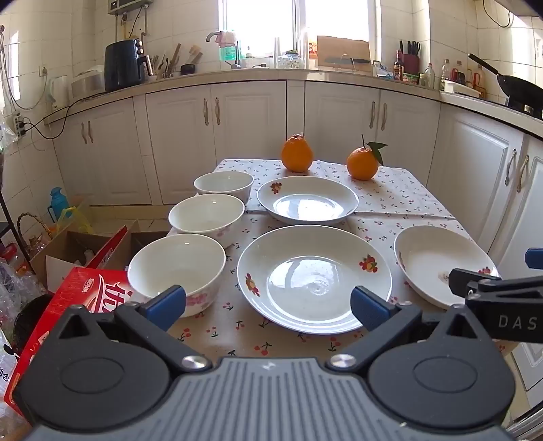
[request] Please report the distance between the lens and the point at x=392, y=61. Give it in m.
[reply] Its depth is about 1.30 m.
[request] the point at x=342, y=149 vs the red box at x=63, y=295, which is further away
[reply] The point at x=342, y=149 is farther.
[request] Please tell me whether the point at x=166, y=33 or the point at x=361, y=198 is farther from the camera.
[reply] Looks like the point at x=166, y=33.
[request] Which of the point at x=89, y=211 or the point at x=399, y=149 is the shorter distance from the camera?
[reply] The point at x=399, y=149 sits closer.
